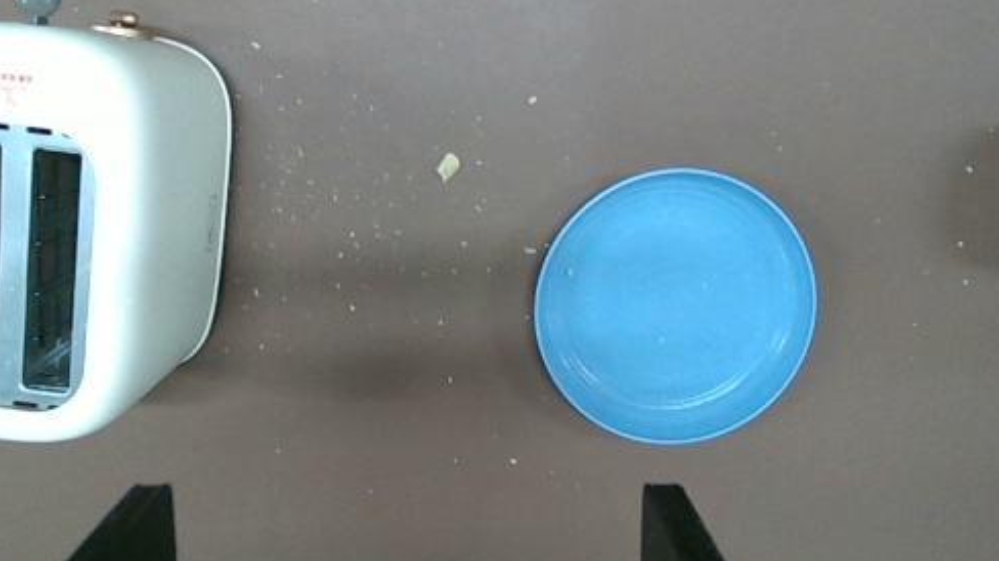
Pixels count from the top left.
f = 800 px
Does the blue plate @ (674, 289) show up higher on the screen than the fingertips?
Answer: Yes.
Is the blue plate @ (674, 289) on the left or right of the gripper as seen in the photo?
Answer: Right, judging by the image.
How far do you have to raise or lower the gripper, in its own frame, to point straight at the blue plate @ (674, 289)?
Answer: It's 1.4 inches down in the gripper's frame.
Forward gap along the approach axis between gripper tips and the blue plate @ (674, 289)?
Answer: Looks like 15.9 inches.
